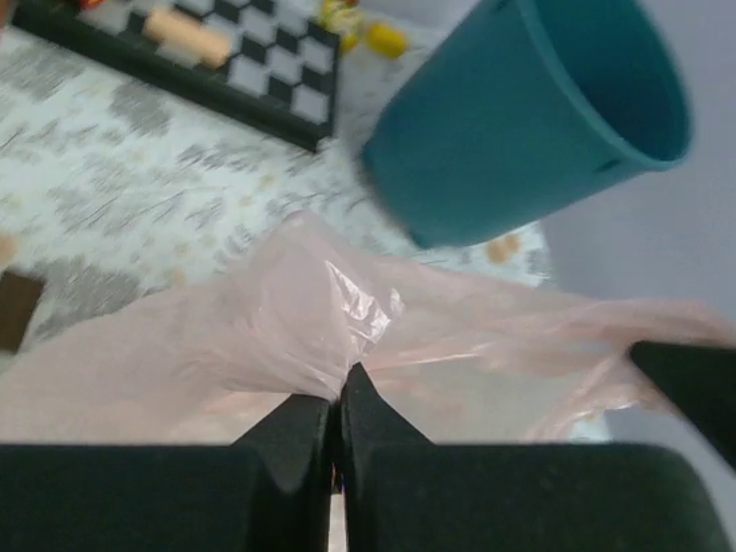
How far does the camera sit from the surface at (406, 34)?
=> 82.5 centimetres
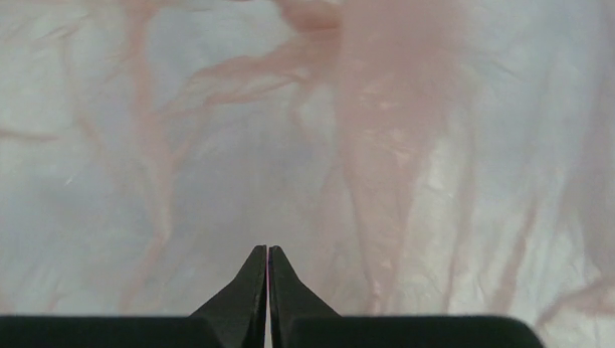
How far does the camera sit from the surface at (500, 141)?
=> 23.8 centimetres
